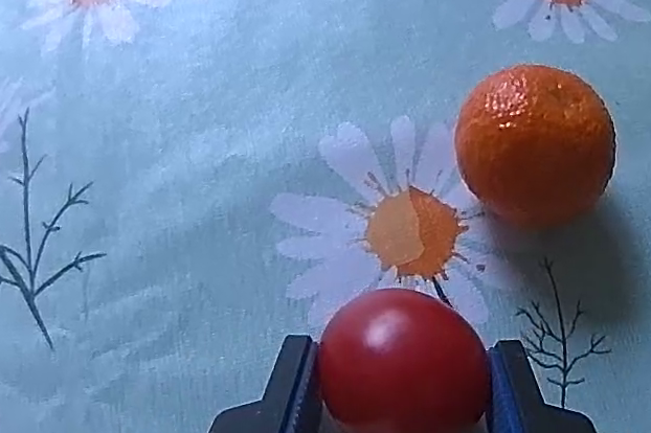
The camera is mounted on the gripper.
### Which way, left or right, would the orange mandarin near (535, 158) travel in the picture if someone kicked it straight away from the small red fruit near (404, 372)?
a. right b. left
a. right

### If the small red fruit near (404, 372) and the orange mandarin near (535, 158) traded places, would the orange mandarin near (535, 158) then be on the left or right of the small red fruit near (404, 372) in the photo?
a. right b. left
b. left

### Reading the image line by line, starting at the top like a page of text, which of the orange mandarin near (535, 158) or the small red fruit near (404, 372) comes later?
a. the small red fruit b. the orange mandarin
a. the small red fruit

